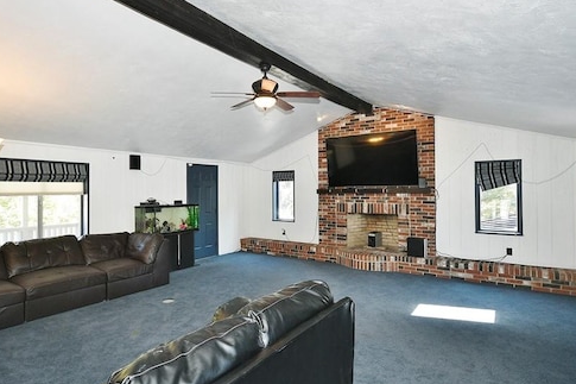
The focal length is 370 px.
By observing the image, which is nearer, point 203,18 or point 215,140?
point 203,18

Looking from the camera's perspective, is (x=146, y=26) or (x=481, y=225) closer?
(x=146, y=26)

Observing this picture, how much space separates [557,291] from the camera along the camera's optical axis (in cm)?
531

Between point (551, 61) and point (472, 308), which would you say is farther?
point (472, 308)

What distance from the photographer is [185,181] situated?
756cm

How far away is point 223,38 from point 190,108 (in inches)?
85.0

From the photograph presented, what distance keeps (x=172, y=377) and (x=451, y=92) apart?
4046mm

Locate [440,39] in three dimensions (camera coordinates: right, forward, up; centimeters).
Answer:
(107, 259, 107)

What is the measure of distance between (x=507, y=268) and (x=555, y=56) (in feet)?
13.7

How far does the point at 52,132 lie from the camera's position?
502 cm

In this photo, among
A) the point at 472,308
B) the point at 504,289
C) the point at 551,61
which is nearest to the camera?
the point at 551,61

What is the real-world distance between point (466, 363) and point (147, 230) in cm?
554

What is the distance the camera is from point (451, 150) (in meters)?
6.28

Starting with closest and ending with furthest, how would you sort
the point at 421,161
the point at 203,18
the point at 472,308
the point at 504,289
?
the point at 203,18 → the point at 472,308 → the point at 504,289 → the point at 421,161

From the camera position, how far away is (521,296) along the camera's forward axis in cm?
512

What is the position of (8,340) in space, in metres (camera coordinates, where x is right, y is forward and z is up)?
(-2.76, 3.61, -1.46)

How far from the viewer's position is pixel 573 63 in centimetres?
245

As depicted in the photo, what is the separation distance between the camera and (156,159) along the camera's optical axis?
22.9 feet

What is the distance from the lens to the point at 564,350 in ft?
11.3

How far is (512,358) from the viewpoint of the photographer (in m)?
3.26

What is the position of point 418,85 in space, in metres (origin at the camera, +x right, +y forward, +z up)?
(1.46, 4.13, 1.20)

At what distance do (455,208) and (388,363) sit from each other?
3843 millimetres

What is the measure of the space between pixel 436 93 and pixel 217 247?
221 inches
